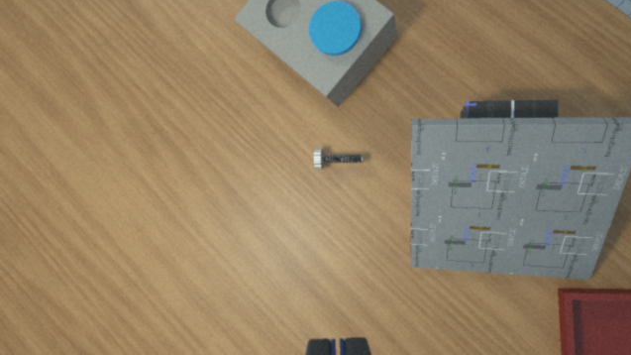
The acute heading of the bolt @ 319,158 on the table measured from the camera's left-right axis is 1 deg.
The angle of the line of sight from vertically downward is 14 deg.
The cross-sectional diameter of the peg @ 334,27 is 4 cm.
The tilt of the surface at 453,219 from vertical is 52 deg.
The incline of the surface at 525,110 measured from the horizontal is 0 deg.
